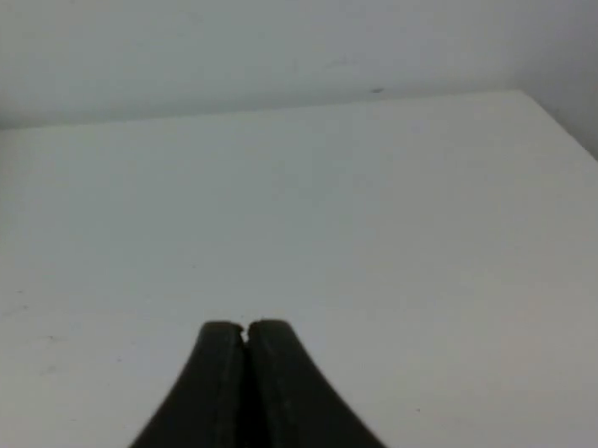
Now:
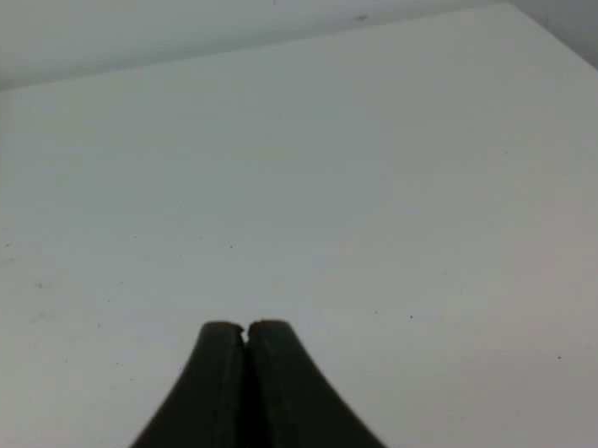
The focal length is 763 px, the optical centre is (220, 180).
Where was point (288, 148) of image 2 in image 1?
[301, 215]
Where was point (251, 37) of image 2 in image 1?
[270, 98]
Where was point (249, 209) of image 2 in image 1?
[260, 274]
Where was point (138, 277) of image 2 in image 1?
[149, 334]
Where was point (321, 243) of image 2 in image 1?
[330, 316]
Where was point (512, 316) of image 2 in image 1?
[513, 409]
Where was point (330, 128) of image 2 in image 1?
[342, 199]
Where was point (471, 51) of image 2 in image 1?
[483, 133]
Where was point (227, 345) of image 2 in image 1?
on the gripper
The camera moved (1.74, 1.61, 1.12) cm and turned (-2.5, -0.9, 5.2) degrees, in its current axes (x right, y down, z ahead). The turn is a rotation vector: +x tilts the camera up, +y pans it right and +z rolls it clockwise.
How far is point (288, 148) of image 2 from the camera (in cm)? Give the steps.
In image 1: (301, 215)
Lens distortion: small
With the camera's turn undone = (301, 215) rotated by (2.5, 0.9, -5.2) degrees = (314, 174)
Parallax in x = 314 - 288 = 26 px
Pixels from centre = 314 - 220 = 94 px
Depth = (focal length × move right - pixels from centre × move ahead) / parallax = (763 × 1.74 - 94 × 1.12) / 26 = (1327.62 - 105.28) / 26 = 1222.34 / 26 = 47.0 cm
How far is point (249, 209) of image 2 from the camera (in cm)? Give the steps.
In image 1: (260, 274)
Lens distortion: small
With the camera's turn undone = (260, 274) rotated by (2.5, 0.9, -5.2) degrees = (279, 236)
Parallax in x = 279 - 249 = 30 px
Pixels from centre = 279 - 220 = 59 px
Depth = (focal length × move right - pixels from centre × move ahead) / parallax = (763 × 1.74 - 59 × 1.12) / 30 = (1327.62 - 66.08) / 30 = 1261.54 / 30 = 42.1 cm
